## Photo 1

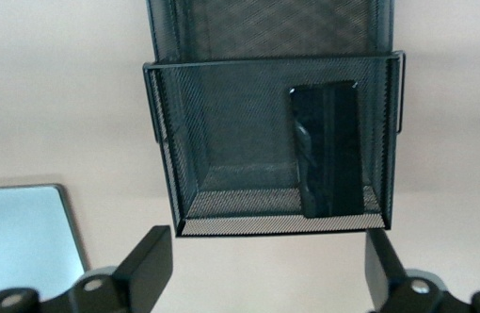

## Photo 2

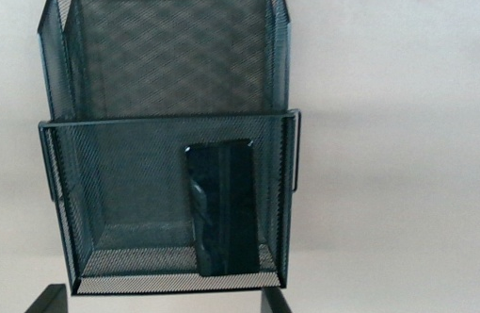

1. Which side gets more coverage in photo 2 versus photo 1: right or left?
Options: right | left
right
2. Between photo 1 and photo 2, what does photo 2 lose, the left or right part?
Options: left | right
left
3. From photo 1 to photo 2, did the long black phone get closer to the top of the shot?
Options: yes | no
no
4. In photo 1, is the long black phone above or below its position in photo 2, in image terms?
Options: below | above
above
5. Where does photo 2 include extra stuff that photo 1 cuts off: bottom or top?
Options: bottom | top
top
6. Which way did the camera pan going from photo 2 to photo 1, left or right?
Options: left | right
left
